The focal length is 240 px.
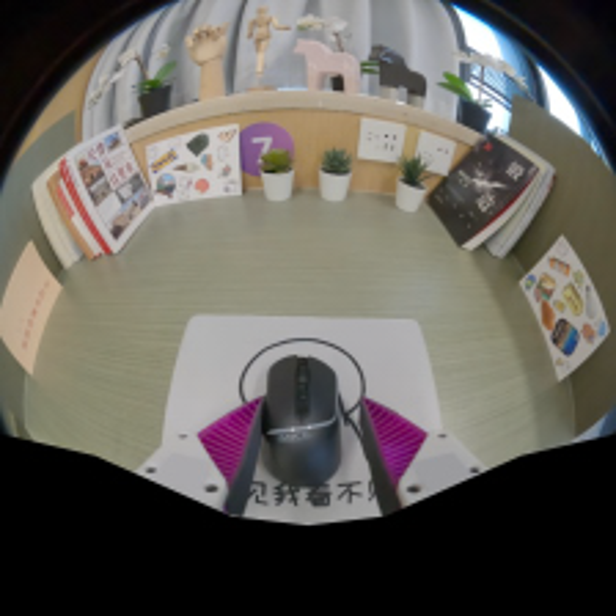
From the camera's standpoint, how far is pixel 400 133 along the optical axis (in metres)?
0.331

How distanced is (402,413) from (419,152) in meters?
0.451

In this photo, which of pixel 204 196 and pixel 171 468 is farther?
pixel 204 196

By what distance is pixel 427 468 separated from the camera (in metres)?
0.069

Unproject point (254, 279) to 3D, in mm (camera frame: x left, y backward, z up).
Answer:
(65, -285, 34)

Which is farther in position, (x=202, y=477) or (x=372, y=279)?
(x=372, y=279)

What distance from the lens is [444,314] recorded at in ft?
0.858

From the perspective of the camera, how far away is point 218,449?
3.51 inches

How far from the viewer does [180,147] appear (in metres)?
0.332

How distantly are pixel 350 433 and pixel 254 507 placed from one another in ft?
0.347

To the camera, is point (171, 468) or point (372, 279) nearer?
point (171, 468)

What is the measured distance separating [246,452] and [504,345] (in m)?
0.321

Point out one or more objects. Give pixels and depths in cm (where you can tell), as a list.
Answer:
- wooden shelf (331, 130): 34.1 cm
- purple card (259, 147): 36.3 cm
- black mouse (303, 413)
- white sheet (235, 353): 22.4 cm
- pale green table (166, 276): 28.6 cm

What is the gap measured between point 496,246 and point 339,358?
38.6 cm

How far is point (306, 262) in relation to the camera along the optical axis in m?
0.304

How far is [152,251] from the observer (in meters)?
0.319

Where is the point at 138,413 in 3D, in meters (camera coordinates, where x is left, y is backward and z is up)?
(0.169, -0.176, -0.107)

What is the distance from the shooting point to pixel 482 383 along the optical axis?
0.674ft
